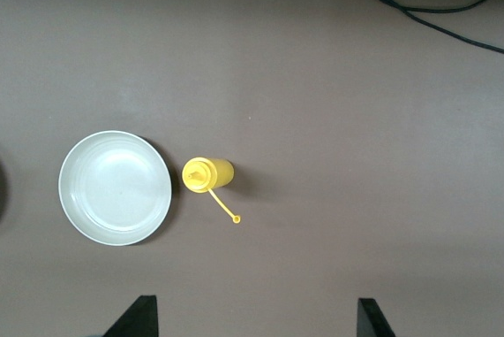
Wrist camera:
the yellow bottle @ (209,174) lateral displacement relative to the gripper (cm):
left: 8
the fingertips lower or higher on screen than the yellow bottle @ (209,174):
lower
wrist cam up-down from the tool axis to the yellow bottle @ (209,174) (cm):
up: 3
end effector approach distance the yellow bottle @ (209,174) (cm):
29
